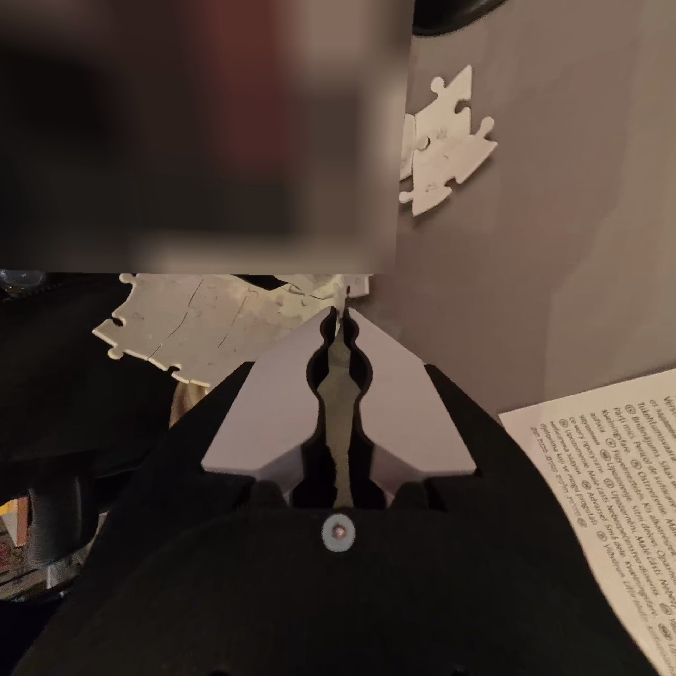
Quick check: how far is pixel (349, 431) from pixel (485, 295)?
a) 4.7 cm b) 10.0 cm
b
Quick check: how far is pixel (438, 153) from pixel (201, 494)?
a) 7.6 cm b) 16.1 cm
b
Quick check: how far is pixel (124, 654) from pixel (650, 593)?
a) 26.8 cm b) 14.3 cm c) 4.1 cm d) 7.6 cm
b
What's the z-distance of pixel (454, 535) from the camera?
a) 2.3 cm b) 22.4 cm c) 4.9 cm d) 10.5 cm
c
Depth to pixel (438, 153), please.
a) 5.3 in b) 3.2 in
a
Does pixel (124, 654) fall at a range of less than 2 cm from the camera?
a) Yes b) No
b
